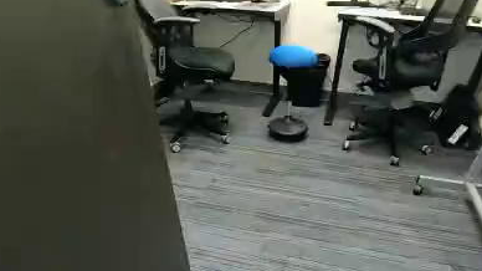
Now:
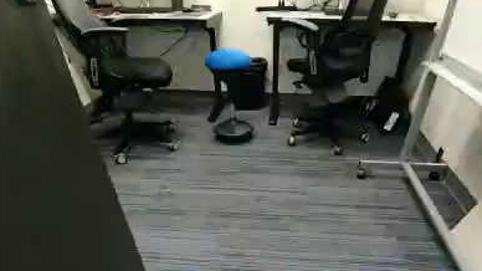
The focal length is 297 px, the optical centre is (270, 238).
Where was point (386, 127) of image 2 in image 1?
[451, 140]
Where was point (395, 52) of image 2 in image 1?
[472, 59]
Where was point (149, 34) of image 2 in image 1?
[216, 22]
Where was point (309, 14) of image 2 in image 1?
[384, 12]
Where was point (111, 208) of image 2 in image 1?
[170, 209]
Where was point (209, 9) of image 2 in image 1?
[278, 0]
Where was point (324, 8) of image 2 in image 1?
[401, 6]
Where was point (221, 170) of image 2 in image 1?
[272, 170]
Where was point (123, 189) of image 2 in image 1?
[175, 180]
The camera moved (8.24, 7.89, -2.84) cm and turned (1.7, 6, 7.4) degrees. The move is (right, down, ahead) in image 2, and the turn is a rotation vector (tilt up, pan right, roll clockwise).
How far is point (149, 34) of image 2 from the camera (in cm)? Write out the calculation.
Match in image 1: (216, 22)
Lens distortion: small
Corrected for the turn = (216, 22) rotated by (-1.7, -6, -7.4) degrees = (157, 40)
Parallax in x = 157 - 149 = 8 px, too small to triangulate
Depth ~ 274.7 cm
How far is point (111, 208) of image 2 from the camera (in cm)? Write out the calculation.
Match in image 1: (170, 209)
Lens distortion: small
Corrected for the turn = (170, 209) rotated by (-1.7, -6, -7.4) degrees = (132, 233)
Parallax in y = 233 - 208 = 25 px
Pixels from centre = 233 - 238 = -5 px
Depth = (focal length * move down - pixels from centre * move ahead) / parallax = (297 * 7.89 - (-5) * (-2.84)) / 25 = (2343.33 - 14.2) / 25 = 2329.13 / 25 = 93.2 cm
